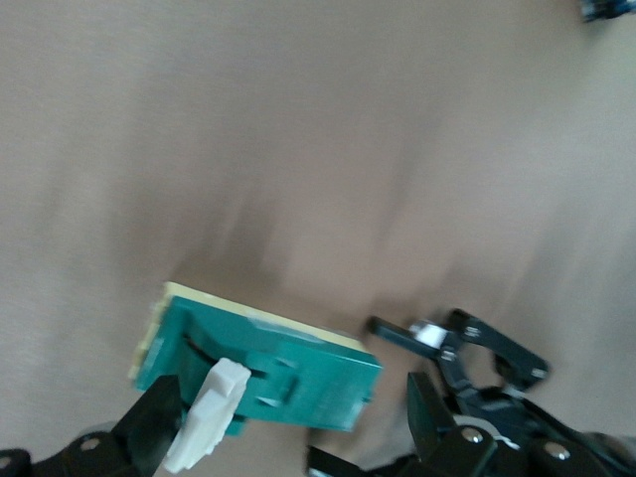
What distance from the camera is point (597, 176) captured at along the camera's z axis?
11.62 inches

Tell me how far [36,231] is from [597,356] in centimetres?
45.6

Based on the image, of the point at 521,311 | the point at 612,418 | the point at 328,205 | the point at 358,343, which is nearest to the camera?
the point at 328,205

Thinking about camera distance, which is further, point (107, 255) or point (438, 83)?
point (438, 83)

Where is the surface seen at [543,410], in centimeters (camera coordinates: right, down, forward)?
(13.2, 10.2, 22.6)

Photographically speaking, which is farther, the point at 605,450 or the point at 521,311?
the point at 521,311

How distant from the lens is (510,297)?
292 millimetres

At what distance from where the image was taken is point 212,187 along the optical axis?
180mm

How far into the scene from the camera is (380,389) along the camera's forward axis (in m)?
0.261

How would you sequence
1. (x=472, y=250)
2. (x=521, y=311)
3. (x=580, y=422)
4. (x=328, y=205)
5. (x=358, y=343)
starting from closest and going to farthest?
(x=328, y=205)
(x=358, y=343)
(x=472, y=250)
(x=521, y=311)
(x=580, y=422)

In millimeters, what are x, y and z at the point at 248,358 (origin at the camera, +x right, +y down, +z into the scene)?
(-29, 48, 157)

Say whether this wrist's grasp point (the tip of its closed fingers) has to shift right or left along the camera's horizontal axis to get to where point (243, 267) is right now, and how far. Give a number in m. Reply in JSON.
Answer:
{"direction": "left", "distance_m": 0.028}

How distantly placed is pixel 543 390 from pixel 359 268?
0.810 ft

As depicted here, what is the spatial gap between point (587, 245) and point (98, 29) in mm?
360

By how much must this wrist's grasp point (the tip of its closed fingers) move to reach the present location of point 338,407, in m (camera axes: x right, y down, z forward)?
(0.020, 0.027, 0.035)

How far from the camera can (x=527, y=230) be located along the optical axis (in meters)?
0.279

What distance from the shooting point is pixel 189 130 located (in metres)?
0.169

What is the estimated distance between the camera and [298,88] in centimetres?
18.4

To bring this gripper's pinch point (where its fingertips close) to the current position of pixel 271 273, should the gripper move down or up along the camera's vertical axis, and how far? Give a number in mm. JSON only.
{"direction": "up", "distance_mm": 42}

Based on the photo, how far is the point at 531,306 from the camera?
305mm

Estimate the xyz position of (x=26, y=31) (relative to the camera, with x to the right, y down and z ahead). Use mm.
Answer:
(-107, -76, 138)

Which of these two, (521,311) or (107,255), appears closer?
(107,255)

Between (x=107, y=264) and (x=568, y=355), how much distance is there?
380 millimetres

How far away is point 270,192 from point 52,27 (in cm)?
10.6

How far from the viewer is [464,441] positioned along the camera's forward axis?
101 mm

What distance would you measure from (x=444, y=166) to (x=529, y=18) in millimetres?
101

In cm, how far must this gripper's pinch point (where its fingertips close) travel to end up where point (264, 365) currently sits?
1.4
